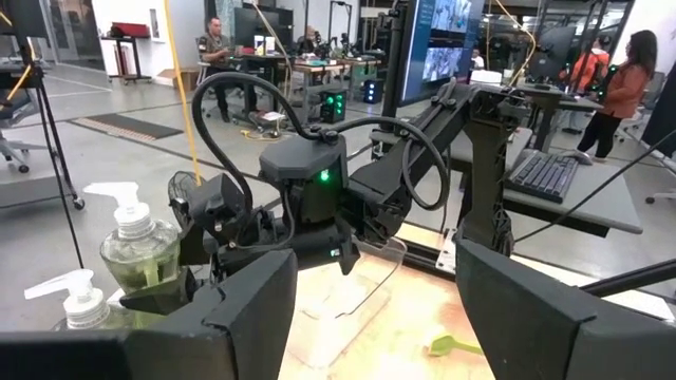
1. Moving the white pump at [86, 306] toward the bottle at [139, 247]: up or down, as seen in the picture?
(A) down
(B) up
(B) up
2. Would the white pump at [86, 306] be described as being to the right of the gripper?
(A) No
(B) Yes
(A) No
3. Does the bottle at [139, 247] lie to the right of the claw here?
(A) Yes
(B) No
(B) No
